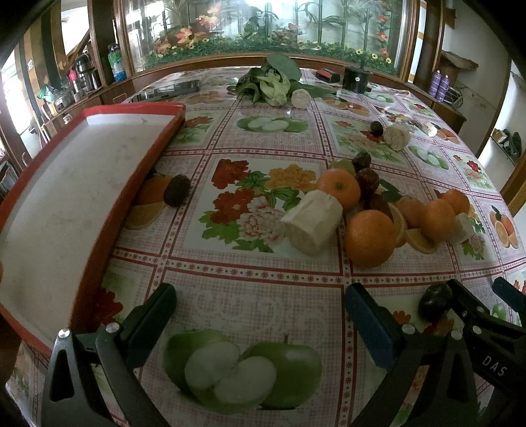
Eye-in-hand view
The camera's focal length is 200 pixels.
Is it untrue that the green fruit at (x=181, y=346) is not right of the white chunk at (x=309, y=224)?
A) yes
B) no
B) no
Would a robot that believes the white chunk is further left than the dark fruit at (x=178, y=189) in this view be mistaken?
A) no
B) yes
B) yes
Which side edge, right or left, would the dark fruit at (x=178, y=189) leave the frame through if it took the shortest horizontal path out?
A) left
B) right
A) left
